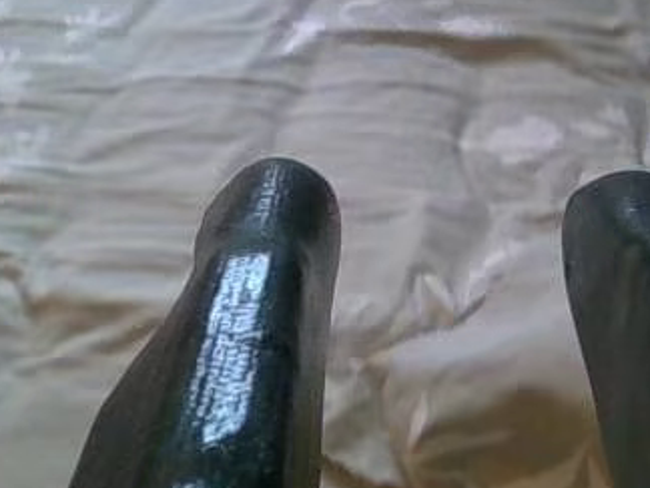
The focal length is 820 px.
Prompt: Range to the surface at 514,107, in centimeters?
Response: 62.5 cm

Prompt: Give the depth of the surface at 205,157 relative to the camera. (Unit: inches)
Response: 23.0 in

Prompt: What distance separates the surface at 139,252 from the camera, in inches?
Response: 20.5 in

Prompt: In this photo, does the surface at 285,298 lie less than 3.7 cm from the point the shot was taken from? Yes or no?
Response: No

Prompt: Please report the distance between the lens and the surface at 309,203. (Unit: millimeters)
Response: 90 mm

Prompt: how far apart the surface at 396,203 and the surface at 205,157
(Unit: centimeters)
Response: 14.4 cm

